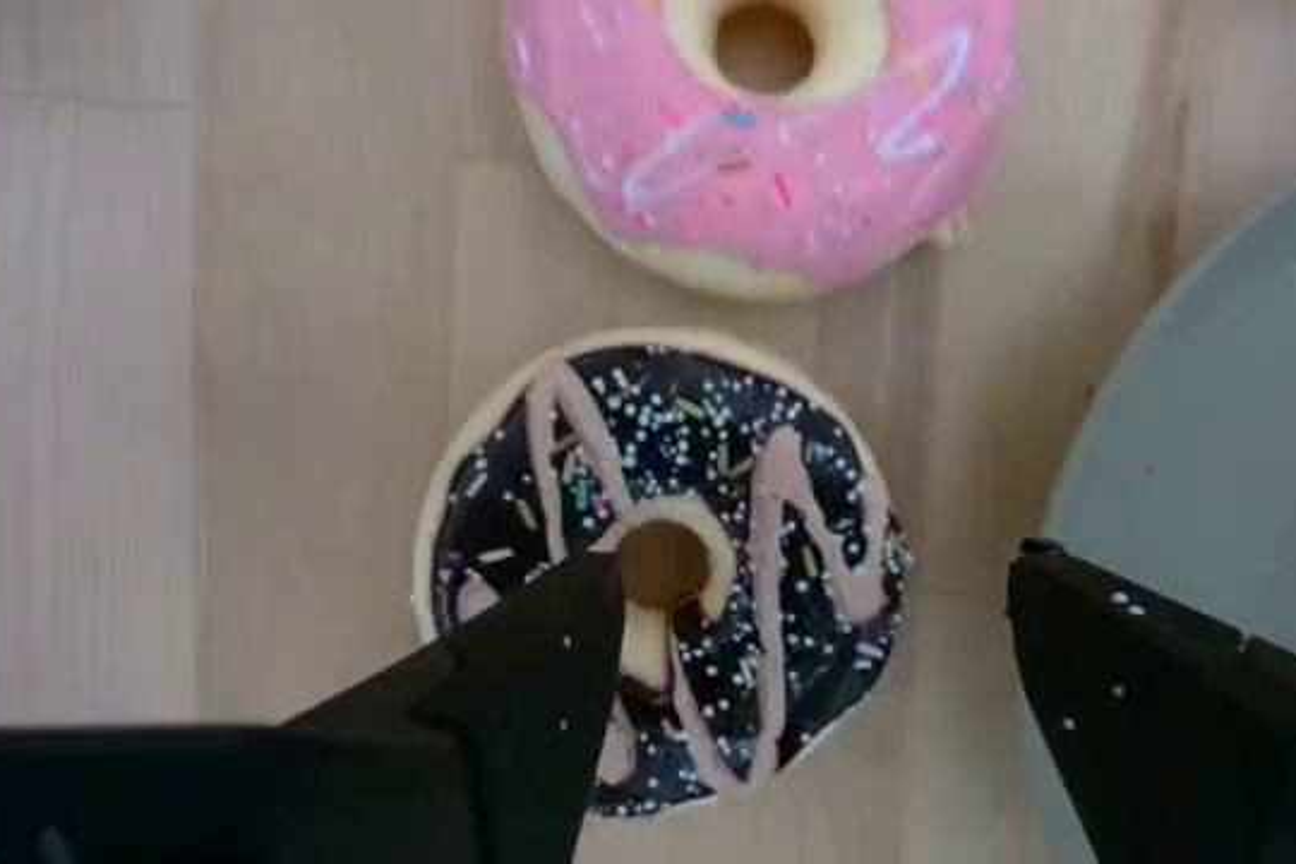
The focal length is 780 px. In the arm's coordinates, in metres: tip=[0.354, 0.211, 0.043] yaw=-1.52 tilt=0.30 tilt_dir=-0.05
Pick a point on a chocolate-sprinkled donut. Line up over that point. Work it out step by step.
Chocolate-sprinkled donut: pixel (668, 565)
Where the gripper would land: (808, 550)
Gap right in the image ≈ -0.022 m
Gap up in the image ≈ -0.003 m
Image right, in the arm's axes = (cos(yaw), sin(yaw)) = (cos(-1.52), sin(-1.52)) = (0.051, -0.999)
Image up, in the arm's axes = (-sin(yaw), cos(yaw)) = (0.999, 0.051)
Move = gap right · image right + gap up · image up = -0.022 · (0.051, -0.999) + (-0.003) · (0.999, 0.051) = (-0.004, 0.022) m
Target = tip + move = (0.354, 0.211) + (-0.004, 0.022) = (0.350, 0.233) m
Distance to move = √((-0.004)² + 0.022²) = 0.022 m
Already lined up (within 0.02 m)? 0.022 ≥ 0.02, so no
